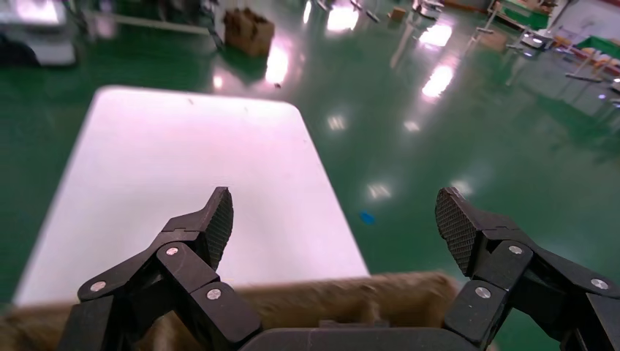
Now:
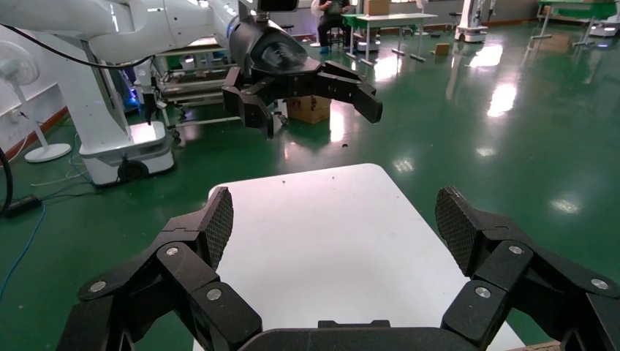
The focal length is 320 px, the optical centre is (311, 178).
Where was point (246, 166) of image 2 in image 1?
[165, 83]
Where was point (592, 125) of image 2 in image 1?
[499, 122]
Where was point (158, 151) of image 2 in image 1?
[53, 38]
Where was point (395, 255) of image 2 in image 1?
[286, 197]
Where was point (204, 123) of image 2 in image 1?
[123, 22]
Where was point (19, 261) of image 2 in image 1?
out of view
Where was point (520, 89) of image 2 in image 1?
[455, 75]
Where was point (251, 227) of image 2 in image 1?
[140, 141]
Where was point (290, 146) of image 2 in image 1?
[220, 73]
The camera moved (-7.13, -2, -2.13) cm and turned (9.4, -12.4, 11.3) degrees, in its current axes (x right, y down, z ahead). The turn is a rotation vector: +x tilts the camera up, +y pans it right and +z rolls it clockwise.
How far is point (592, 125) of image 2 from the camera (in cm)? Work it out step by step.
Match in image 1: (499, 122)
Lens distortion: small
With the camera's turn undone = (499, 122) rotated by (-9.4, 12.4, -11.3) degrees = (587, 122)
Shift in x = 587 - 592 = -5 px, too small to triangulate
Depth ≈ 245.3 cm
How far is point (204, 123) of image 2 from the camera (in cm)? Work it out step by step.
Match in image 1: (123, 22)
Lens distortion: small
With the camera's turn undone = (123, 22) rotated by (-9.4, 12.4, -11.3) degrees = (196, 121)
Shift in x = 196 - 204 = -8 px, too small to triangulate
Depth ≈ 282.6 cm
